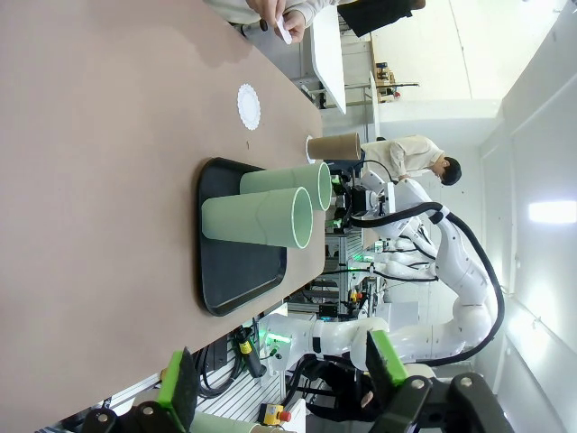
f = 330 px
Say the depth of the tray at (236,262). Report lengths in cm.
Close to 60.7 cm.
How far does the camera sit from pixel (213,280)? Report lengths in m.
About 0.531 m.
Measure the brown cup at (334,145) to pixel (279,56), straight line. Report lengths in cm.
Roughly 83.3 cm in a straight line.
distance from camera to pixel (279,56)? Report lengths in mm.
I'd say 1511 mm.
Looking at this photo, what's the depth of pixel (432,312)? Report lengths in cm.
Looks like 332.5 cm.
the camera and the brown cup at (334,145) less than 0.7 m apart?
No
